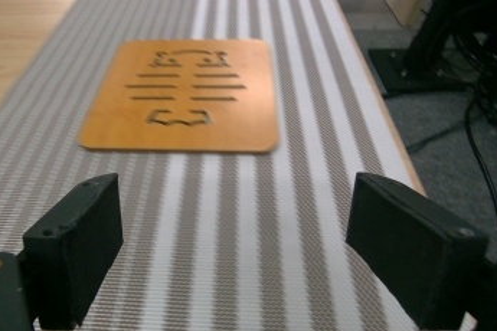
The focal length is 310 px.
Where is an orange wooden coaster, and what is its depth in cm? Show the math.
Location: (183, 95)
Endpoints: (97, 95), (274, 95)
Size in the image = 274 - 97 = 177 px
Physical size ≈ 14.0 cm
Depth = focal length · physical size / size in the image = 310 · 14.0 / 177 = 24.5 cm
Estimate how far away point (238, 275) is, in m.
0.159
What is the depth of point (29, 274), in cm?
6.3
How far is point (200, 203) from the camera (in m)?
0.187
